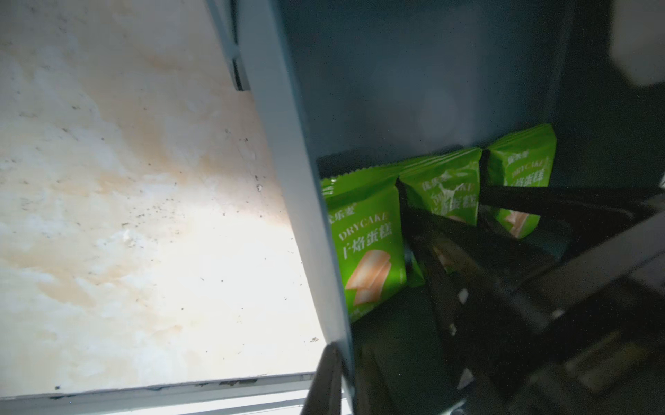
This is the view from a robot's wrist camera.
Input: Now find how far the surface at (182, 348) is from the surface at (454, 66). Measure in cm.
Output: I get 25.8 centimetres.
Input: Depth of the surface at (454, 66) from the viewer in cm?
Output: It's 12.8 centimetres away.
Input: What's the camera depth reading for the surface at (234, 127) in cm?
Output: The depth is 15.3 centimetres.
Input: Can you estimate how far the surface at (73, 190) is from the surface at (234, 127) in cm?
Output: 9.5 centimetres or so.
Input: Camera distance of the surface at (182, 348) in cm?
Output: About 17.9 centimetres from the camera.
